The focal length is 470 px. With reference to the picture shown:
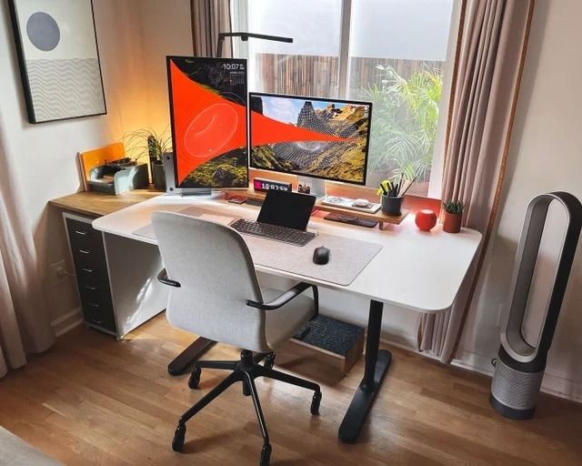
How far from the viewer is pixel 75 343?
255cm

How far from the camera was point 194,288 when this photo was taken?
5.72 feet

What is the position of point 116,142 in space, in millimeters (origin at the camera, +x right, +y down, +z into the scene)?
(-1018, -529, 2764)

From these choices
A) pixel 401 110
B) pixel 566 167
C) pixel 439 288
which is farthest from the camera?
pixel 401 110

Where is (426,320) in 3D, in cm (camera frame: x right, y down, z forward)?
(68, 44, 238)

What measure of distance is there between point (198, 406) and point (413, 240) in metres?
1.14

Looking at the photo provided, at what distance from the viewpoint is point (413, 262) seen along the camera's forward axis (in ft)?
6.07

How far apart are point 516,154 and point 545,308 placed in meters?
0.70

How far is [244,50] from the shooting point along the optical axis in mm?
2588

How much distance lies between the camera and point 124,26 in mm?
2666

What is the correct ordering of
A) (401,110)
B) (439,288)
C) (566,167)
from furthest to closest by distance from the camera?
1. (401,110)
2. (566,167)
3. (439,288)

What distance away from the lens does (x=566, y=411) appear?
214cm

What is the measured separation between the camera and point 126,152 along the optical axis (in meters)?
2.85

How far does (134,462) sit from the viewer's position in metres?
1.85

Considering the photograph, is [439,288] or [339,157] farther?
[339,157]

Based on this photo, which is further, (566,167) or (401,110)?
(401,110)

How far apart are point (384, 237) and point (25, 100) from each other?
180 centimetres

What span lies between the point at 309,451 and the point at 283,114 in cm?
150

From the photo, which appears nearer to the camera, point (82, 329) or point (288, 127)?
point (288, 127)

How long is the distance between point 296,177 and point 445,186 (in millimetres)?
813

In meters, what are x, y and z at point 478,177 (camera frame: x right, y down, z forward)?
(0.82, -0.24, 2.05)

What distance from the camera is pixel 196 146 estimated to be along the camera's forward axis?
244 cm

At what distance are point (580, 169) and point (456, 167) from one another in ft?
1.56
